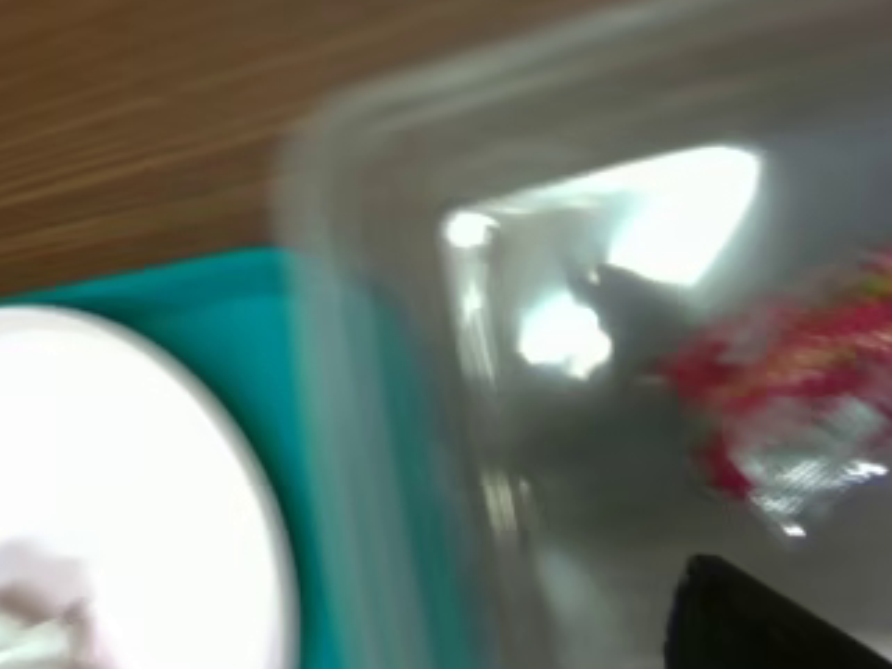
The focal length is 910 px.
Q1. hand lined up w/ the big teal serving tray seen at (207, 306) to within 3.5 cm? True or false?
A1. False.

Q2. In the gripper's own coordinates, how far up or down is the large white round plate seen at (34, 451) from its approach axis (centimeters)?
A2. Down by 10.5 cm.

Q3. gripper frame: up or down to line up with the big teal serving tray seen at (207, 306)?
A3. Down.

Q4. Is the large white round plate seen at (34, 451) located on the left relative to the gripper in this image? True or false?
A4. True.

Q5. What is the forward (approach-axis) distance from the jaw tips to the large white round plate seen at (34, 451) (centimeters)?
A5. About 17.1 cm.

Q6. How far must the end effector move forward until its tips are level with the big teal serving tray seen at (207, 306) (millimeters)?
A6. About 184 mm.

